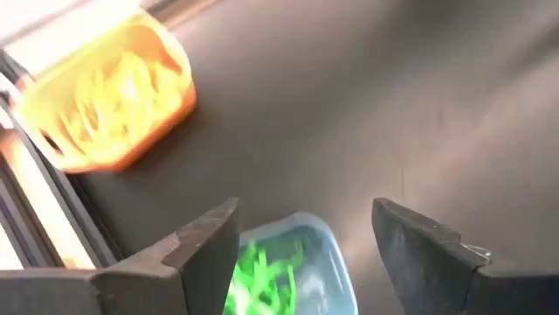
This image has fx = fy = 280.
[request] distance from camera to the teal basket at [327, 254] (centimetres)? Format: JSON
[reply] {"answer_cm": 25.7}
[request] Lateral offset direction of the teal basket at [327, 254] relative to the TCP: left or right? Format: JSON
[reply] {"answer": "right"}
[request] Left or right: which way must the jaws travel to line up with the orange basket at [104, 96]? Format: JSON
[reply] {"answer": "left"}
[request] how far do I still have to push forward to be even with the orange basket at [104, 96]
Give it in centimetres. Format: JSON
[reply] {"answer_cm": 20.5}
